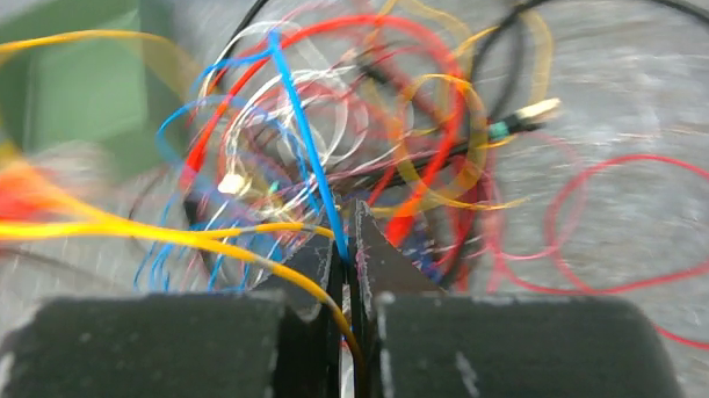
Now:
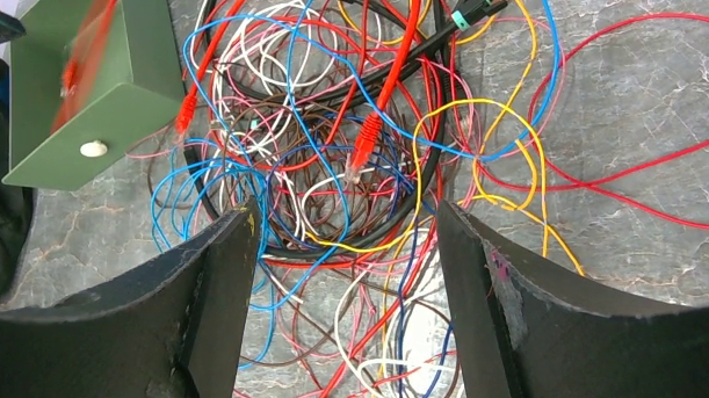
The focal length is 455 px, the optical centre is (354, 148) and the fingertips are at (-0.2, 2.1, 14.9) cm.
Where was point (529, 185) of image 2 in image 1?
[544, 286]
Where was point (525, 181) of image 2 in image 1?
[541, 283]
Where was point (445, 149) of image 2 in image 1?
[468, 242]
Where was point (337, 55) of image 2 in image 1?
[367, 132]
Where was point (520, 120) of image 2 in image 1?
[539, 227]
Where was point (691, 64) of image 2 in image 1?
[682, 203]
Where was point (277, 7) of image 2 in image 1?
[306, 73]
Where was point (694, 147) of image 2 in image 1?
[685, 274]
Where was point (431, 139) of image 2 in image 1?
[461, 233]
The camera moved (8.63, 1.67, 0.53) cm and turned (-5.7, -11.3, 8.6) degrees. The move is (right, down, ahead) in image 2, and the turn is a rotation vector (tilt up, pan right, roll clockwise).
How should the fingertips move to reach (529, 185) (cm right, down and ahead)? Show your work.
Same point in image 1: (544, 286)
Lens distortion: small
With the camera's turn undone = (544, 286) rotated by (5.7, 11.3, -8.6) degrees = (672, 211)
Parallax in x = 672 - 529 = 143 px
Pixels from centre = 672 - 354 = 318 px
Depth = (focal length * move right - pixels from centre * move ahead) / parallax = (455 * 8.63 - 318 * 0.53) / 143 = (3926.65 - 168.54) / 143 = 3758.11 / 143 = 26.3 cm
Right of the camera = (x - centre x) * depth / focal length = (529 - 354) * 26.3 / 455 = 10.1 cm
Down from the camera = (y - centre y) * depth / focal length = (185 - 148) * 26.3 / 455 = 2.1 cm
Offset = (right, down, depth) - fingertips = (10.1, 2.1, 26.3) - (-0.2, 2.1, 14.9) = (10.3, 0.0, 11.4) cm
Between the fingers? no
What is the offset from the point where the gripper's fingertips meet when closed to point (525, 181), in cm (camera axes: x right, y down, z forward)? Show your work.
Same point in image 1: (541, 283)
Lens distortion: small
With the camera's turn undone = (541, 283) rotated by (5.7, 11.3, -8.6) degrees = (668, 208)
Parallax in x = 668 - 525 = 143 px
Pixels from centre = 668 - 354 = 314 px
Depth = (focal length * move right - pixels from centre * move ahead) / parallax = (455 * 8.63 - 314 * 0.53) / 143 = (3926.65 - 166.42) / 143 = 3760.23 / 143 = 26.3 cm
Right of the camera = (x - centre x) * depth / focal length = (525 - 354) * 26.3 / 455 = 9.9 cm
Down from the camera = (y - centre y) * depth / focal length = (181 - 148) * 26.3 / 455 = 1.9 cm
Offset = (right, down, depth) - fingertips = (9.9, 1.9, 26.3) - (-0.2, 2.1, 14.9) = (10.1, -0.2, 11.4) cm
Between the fingers? no
